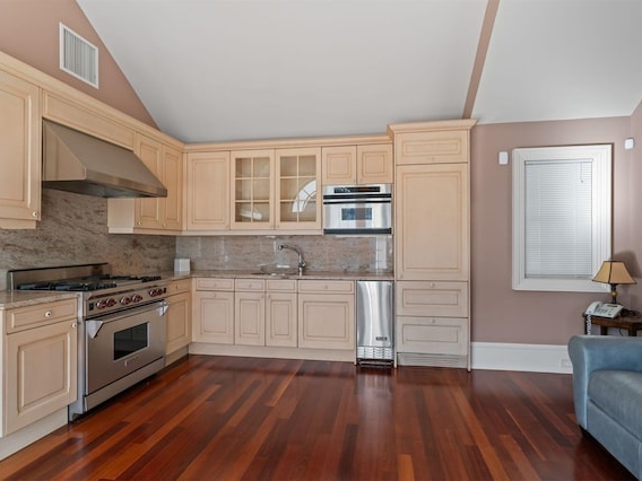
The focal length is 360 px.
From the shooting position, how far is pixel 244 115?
161 inches

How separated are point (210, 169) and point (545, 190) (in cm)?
359

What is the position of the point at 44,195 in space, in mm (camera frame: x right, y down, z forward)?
(-2161, -349, 2891)

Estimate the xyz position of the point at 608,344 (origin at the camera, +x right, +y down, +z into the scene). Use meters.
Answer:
(1.80, 0.65, 2.19)

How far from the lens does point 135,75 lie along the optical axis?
375 cm

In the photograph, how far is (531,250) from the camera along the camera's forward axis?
11.5 ft

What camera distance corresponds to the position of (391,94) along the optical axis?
11.9ft

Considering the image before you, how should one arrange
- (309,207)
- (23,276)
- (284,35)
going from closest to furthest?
1. (23,276)
2. (284,35)
3. (309,207)

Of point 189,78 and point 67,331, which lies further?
point 189,78

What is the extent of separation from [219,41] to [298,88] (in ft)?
2.74

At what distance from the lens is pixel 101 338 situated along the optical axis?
268 cm

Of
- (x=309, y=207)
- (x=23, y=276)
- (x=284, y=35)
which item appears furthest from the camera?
(x=309, y=207)

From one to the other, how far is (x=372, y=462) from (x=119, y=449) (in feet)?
4.90

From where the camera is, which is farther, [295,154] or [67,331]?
[295,154]

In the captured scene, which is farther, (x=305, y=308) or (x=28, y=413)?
(x=305, y=308)

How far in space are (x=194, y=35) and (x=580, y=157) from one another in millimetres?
3785

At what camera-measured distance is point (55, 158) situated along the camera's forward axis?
2.59m

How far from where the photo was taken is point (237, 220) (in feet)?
13.8

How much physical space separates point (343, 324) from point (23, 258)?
8.83ft

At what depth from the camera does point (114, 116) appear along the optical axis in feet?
10.4

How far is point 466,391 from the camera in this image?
2.98m

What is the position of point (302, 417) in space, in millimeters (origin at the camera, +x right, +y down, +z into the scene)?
(-128, 1247, 2539)

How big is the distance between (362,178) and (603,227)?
93.2 inches
